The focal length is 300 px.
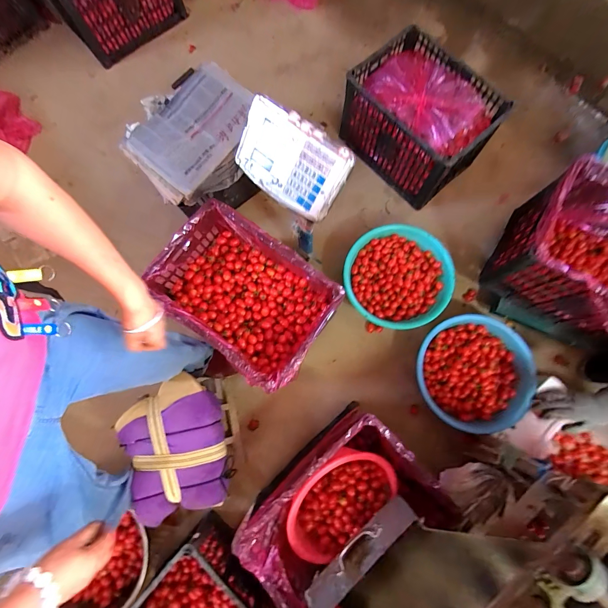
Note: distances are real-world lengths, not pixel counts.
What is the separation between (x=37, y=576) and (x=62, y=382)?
0.877 feet

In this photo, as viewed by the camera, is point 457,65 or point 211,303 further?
point 457,65

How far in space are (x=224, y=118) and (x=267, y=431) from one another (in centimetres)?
111.2

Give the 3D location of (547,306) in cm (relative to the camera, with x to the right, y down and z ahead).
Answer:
(80.5, 1.0, 100.8)

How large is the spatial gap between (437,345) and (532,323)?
0.377 meters

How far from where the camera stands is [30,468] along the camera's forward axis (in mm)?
496

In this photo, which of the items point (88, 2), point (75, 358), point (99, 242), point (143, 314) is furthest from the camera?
point (88, 2)

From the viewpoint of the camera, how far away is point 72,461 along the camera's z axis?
56.8 centimetres

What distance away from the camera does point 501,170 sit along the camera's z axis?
1.439 metres

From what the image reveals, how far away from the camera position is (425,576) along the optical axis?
0.695 m

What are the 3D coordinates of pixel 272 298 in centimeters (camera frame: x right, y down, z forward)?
(-10.2, -1.8, 100.1)

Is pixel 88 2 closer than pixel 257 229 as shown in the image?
No

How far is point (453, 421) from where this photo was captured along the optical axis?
1027 mm

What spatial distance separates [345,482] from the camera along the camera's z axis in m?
0.945

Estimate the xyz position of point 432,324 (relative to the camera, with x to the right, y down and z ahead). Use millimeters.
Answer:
(472, 74, 1116)

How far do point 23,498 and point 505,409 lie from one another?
124.0 cm

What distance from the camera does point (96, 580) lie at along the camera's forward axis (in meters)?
0.989

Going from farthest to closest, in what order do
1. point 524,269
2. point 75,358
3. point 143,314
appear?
point 524,269 > point 75,358 > point 143,314

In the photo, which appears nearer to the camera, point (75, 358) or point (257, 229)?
point (75, 358)

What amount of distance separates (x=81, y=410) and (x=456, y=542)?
1268mm

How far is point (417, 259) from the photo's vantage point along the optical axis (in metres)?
1.123

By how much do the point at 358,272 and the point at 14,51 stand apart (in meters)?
2.181

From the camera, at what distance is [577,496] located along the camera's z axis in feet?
1.915
